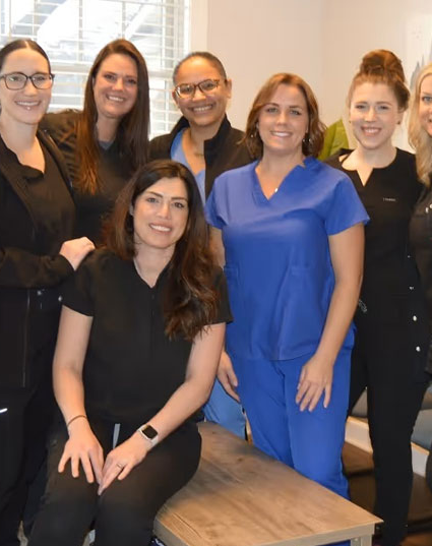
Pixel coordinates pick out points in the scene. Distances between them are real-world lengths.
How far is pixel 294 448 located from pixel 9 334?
2.69 ft

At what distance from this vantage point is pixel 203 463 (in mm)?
2381

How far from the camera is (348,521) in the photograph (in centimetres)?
202

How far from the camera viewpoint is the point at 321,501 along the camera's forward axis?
213cm

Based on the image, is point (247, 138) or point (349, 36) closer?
point (247, 138)

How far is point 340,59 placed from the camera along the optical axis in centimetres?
462

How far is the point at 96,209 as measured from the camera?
2545 mm

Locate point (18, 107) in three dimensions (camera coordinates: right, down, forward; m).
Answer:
(-0.49, -0.41, 2.22)

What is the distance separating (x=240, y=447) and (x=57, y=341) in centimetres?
61

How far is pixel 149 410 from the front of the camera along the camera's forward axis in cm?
221

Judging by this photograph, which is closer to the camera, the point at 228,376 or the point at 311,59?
the point at 228,376

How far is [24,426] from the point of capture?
2.30 meters

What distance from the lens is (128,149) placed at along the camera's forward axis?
2682mm

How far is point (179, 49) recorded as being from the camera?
4.61m

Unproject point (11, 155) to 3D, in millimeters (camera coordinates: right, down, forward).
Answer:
(-507, -293, 2223)

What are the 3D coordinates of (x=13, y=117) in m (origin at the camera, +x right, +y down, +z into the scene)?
(-0.50, -0.39, 2.23)

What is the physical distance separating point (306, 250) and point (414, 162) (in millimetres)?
477

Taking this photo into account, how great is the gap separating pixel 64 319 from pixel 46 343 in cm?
10

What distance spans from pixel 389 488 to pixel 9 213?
1370 millimetres

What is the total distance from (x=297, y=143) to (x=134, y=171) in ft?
1.71

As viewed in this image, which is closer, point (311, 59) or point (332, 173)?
point (332, 173)
